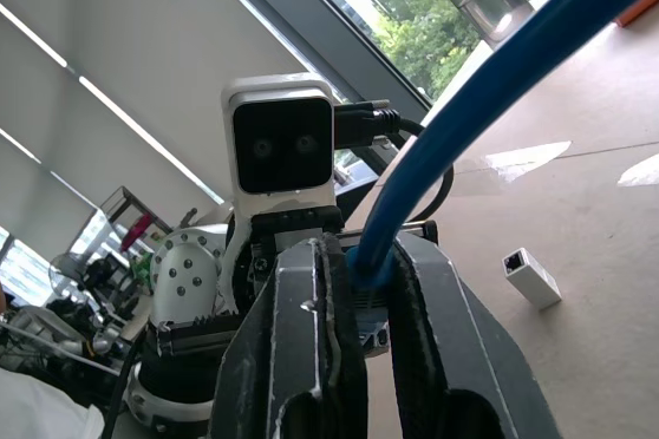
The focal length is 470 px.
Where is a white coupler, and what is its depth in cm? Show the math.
Location: (532, 277)
Endpoints: (519, 292), (544, 268)
Size in the image = √((544 - 519)² + (292 - 268)²) = 35 px
Real size ≈ 2.1 cm
Depth = focal length · real size / size in the image = 470 · 2.1 / 35 = 28.2 cm
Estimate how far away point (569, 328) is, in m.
0.26
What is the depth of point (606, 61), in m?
0.43
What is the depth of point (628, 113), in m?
0.35
